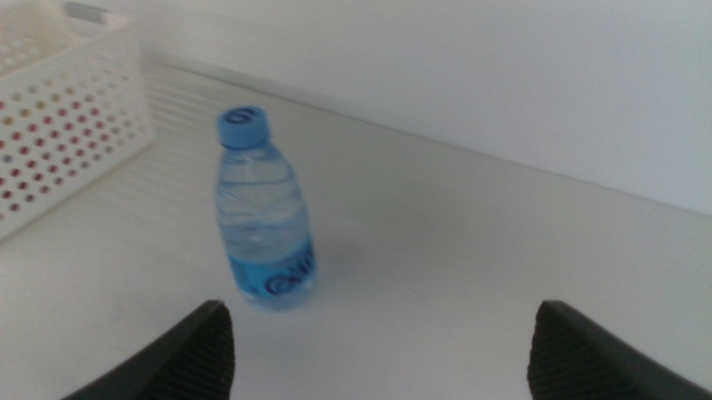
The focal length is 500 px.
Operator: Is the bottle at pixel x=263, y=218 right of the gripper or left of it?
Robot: Confirmed: left.
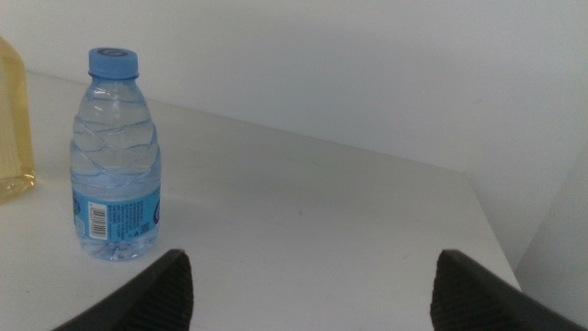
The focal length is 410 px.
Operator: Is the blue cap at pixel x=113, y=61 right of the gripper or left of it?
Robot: Confirmed: left.
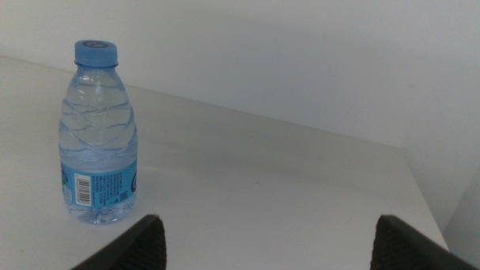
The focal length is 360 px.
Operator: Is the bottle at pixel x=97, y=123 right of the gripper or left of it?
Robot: Confirmed: left.
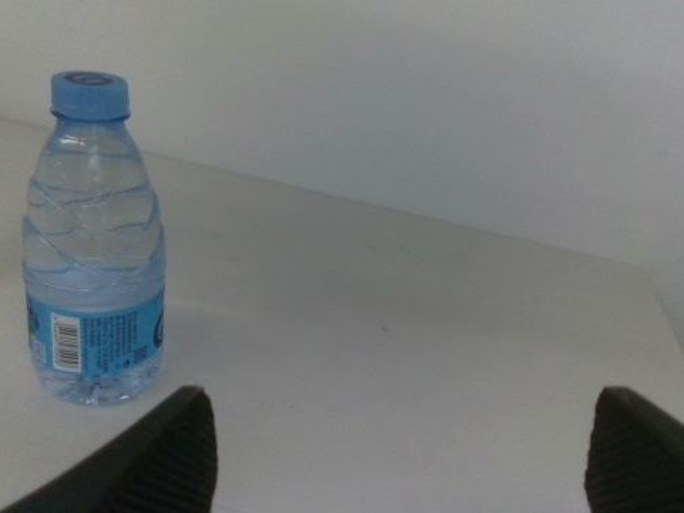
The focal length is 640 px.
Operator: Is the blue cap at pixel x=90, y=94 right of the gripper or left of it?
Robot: Confirmed: left.
